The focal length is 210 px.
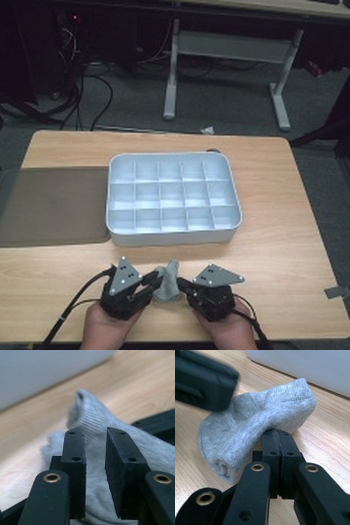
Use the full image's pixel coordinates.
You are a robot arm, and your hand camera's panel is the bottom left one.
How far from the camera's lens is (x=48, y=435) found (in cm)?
17.2

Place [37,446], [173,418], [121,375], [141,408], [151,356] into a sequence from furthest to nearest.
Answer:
[151,356] > [121,375] > [141,408] > [37,446] > [173,418]

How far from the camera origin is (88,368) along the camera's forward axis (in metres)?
0.242

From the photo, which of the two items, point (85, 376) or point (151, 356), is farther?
point (151, 356)

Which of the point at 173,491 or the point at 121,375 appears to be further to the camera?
the point at 121,375

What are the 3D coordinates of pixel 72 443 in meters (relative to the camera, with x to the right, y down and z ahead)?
(-0.006, 0.003, 0.085)

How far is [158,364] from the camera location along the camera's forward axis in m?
0.296

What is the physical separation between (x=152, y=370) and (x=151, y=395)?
0.186 feet

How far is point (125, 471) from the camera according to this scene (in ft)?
0.237

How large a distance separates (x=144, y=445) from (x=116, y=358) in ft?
0.688

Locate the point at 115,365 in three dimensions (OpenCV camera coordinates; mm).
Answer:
(35, -93, 271)

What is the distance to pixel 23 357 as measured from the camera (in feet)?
0.509

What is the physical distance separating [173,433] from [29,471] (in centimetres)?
9.7

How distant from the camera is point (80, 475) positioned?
7.4cm

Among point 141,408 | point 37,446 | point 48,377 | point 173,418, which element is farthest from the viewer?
point 141,408

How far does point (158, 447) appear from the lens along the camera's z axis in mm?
105

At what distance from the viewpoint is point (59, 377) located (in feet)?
0.689

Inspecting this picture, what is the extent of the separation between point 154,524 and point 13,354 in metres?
0.138

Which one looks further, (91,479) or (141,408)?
(141,408)

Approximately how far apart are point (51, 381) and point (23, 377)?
3.9 centimetres

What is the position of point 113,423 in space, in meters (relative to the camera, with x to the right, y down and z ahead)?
(0.014, -0.008, 0.117)

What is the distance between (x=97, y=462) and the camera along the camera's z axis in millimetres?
117

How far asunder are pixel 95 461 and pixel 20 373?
98 mm
